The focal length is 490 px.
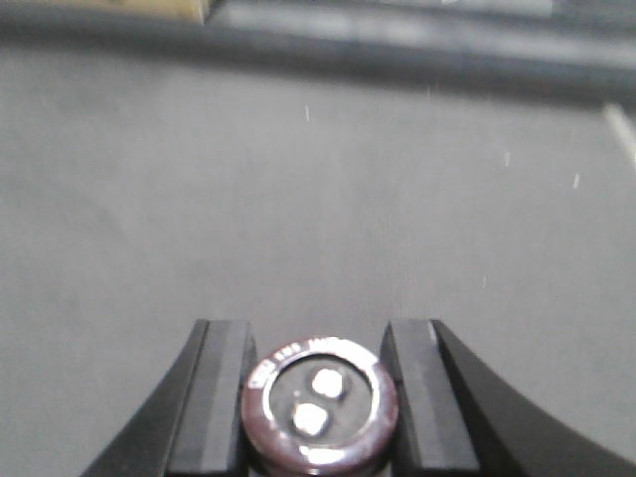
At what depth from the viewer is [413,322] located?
106 mm

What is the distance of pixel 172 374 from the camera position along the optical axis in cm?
9.1

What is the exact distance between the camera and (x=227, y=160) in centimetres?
69.2

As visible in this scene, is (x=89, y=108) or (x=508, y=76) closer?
(x=89, y=108)

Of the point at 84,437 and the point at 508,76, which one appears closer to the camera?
the point at 84,437

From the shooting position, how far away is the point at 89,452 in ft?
1.302

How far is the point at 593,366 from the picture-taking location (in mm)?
491

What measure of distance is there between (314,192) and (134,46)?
474 mm

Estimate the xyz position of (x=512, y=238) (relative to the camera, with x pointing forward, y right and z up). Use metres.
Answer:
(0.614, 0.242, -0.021)

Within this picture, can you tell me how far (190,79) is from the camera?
84.0cm

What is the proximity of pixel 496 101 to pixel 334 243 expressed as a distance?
45.2 cm

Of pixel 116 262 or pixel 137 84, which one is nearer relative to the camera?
pixel 116 262

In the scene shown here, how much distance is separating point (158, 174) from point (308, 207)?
20.2cm

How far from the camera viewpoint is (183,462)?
0.229 ft

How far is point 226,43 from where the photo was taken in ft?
2.911

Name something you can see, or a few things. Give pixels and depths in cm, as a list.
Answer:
- capacitor (320, 407): 8.7 cm

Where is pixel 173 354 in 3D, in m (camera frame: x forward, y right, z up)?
(0.466, -0.135, -0.125)
